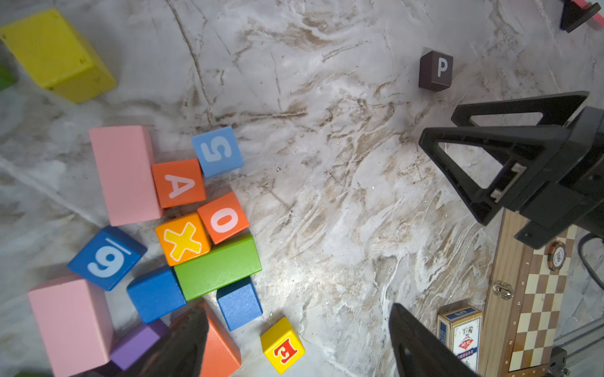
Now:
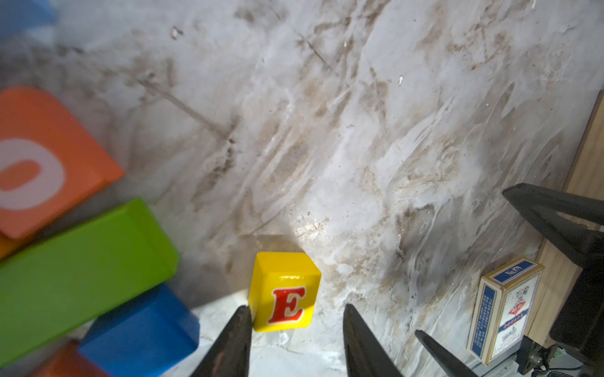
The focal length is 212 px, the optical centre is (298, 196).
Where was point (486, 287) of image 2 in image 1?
[441, 323]
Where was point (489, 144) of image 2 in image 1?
[429, 223]
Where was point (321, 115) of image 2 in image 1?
[332, 202]
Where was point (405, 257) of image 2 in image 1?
[378, 288]
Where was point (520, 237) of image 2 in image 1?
[466, 289]
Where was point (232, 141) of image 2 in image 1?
[291, 211]
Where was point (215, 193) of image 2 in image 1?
[280, 234]
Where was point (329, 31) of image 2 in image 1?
[338, 168]
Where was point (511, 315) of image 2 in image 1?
[461, 348]
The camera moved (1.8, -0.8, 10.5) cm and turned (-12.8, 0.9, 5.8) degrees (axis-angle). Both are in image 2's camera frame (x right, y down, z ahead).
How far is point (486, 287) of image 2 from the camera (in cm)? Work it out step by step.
Same point in image 1: (441, 323)
Lens distortion: small, but non-square pixels can throw off triangulation
Depth ≈ 19.0 cm
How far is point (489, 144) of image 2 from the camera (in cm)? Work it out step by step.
Same point in image 1: (429, 223)
Lens distortion: small
Without the rotation = (429, 223) rotated by (12.8, -0.9, -5.8) degrees = (425, 162)
Shift in x = 425 − 489 = -64 px
Pixels from centre = 425 − 298 = 127 px
Depth = (focal length × move right − pixels from centre × move ahead) / shift = (212 × 1.8 − 127 × 10.5) / (-64) = (381.6 − 1333.5) / (-64) = -951.9 / (-64) = 14.9 cm
